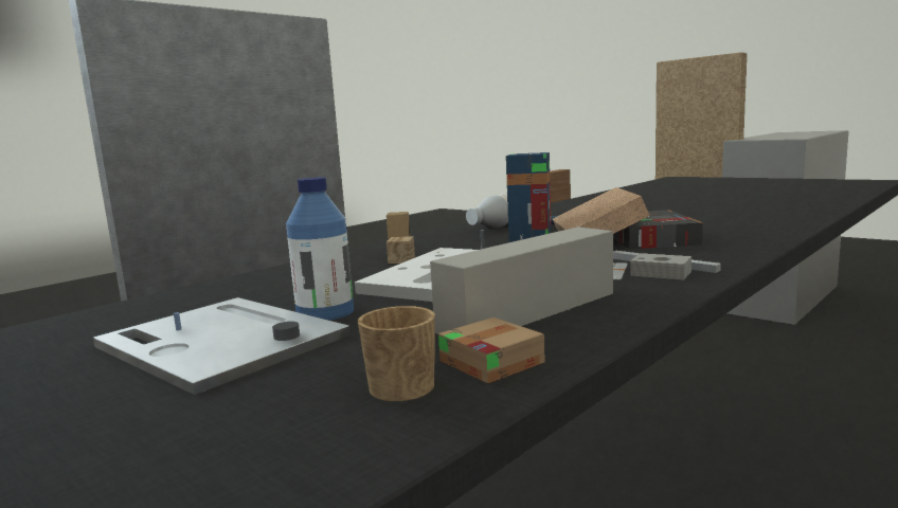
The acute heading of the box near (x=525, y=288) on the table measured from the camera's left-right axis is 39 degrees.
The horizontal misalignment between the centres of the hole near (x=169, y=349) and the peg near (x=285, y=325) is 11 centimetres.
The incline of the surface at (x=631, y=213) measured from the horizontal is 90 degrees.
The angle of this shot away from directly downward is 78 degrees.
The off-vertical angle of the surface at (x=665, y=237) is 0 degrees.
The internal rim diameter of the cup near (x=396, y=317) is 5 centimetres.
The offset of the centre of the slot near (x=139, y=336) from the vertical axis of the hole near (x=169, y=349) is 7 centimetres.
